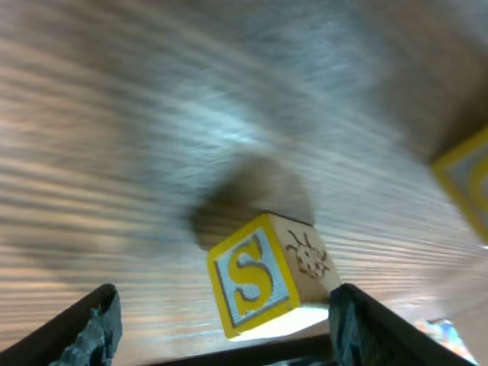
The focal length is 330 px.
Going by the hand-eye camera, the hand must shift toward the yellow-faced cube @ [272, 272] up.
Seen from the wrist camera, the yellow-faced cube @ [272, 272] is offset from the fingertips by 1.3 cm to the right.
